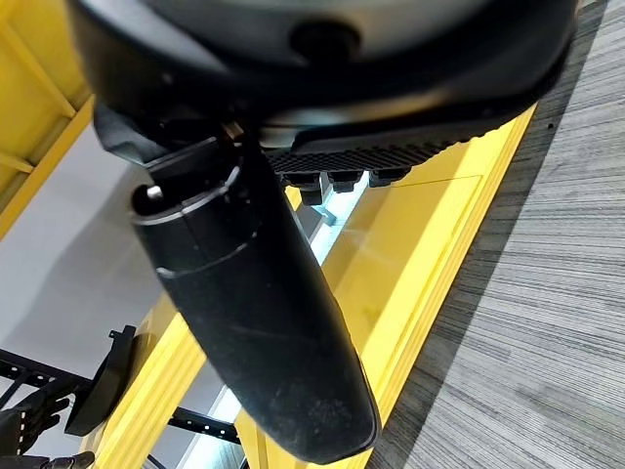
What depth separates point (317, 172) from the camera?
8.4 cm

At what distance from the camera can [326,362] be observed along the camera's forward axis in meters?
0.08

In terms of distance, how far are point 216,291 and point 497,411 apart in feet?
2.26

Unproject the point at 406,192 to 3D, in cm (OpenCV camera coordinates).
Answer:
(26.6, -14.1, 82.0)

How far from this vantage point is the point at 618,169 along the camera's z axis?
0.60m

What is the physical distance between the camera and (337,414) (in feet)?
0.28

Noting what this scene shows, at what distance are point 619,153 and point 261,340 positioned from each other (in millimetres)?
882

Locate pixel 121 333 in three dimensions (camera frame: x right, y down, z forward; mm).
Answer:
(-393, 187, 608)

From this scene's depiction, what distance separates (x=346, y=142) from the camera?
0.198ft

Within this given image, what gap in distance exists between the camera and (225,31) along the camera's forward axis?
0.140 feet

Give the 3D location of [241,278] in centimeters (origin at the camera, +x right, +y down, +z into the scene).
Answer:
(-1.5, 0.8, 6.3)

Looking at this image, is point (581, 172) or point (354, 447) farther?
point (581, 172)

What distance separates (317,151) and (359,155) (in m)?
0.01

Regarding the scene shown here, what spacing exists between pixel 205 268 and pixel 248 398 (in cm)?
3.9

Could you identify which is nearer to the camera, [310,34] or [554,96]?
[310,34]

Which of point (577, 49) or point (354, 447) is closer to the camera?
point (354, 447)

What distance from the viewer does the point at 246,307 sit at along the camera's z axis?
6.5cm

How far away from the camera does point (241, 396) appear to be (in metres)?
0.08

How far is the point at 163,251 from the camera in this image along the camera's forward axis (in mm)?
60

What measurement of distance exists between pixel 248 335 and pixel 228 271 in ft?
0.06

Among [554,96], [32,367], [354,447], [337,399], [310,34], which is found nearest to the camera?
[310,34]

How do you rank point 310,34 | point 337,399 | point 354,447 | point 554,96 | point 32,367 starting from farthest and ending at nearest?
point 554,96, point 32,367, point 354,447, point 337,399, point 310,34
